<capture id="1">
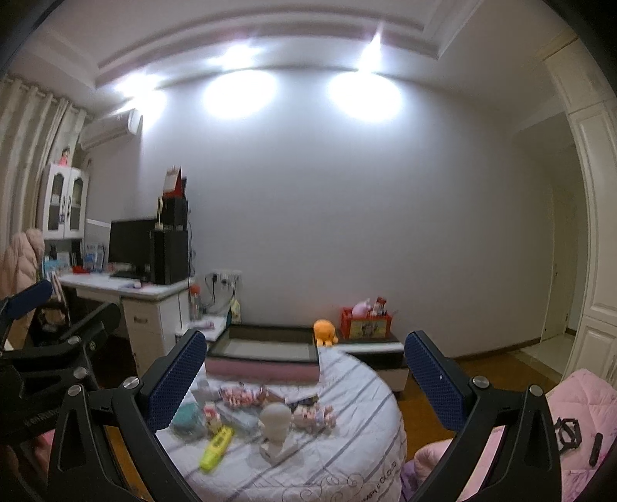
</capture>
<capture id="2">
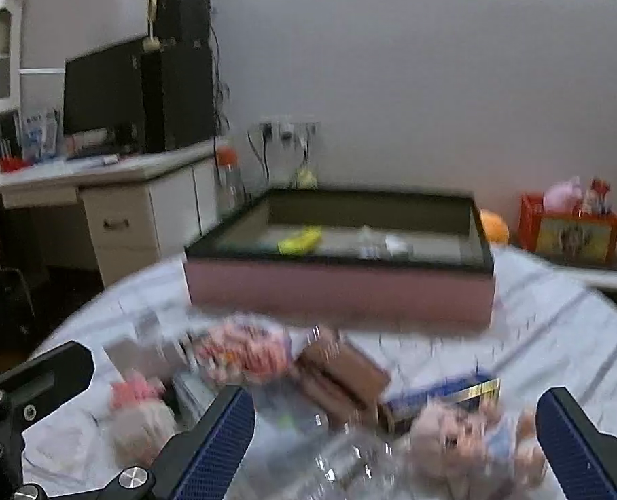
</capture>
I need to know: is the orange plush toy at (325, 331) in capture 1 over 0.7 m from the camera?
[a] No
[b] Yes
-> [b]
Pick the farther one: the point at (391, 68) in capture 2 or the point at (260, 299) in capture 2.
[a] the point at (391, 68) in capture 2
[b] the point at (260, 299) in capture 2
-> [a]
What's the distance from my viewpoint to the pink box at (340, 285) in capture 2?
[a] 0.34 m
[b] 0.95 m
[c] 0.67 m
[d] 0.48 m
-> [a]
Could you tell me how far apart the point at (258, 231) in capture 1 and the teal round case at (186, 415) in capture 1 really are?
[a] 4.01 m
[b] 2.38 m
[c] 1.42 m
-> [c]
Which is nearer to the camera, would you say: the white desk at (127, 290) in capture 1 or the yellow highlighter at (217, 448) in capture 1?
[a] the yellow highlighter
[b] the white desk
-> [a]
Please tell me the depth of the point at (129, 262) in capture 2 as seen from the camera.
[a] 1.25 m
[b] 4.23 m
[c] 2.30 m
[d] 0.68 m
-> [a]
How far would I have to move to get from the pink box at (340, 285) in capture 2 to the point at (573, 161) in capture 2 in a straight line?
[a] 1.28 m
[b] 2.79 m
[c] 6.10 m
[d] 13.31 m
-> [a]
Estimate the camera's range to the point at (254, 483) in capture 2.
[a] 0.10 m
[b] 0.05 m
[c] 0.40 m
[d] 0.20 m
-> [d]
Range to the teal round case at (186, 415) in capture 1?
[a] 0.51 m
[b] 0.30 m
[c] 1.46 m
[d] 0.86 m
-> [b]
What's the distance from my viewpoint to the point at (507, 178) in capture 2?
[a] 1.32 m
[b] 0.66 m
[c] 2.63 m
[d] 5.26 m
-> [a]
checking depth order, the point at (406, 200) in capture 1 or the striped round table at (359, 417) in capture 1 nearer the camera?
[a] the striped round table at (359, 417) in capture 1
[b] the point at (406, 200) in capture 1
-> [a]
